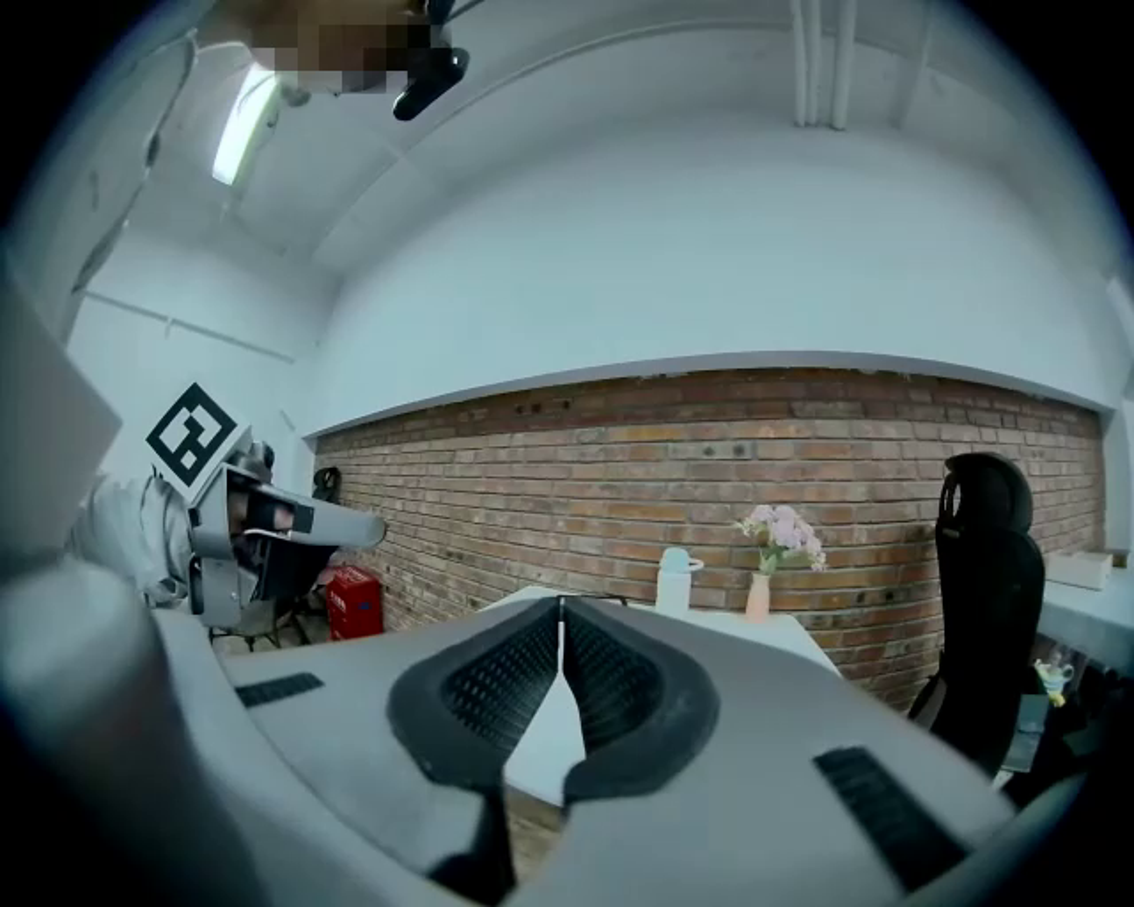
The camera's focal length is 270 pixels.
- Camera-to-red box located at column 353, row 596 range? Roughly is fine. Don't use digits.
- one hundred five centimetres
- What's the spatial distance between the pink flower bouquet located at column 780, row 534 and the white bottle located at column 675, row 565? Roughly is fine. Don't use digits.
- twenty-five centimetres
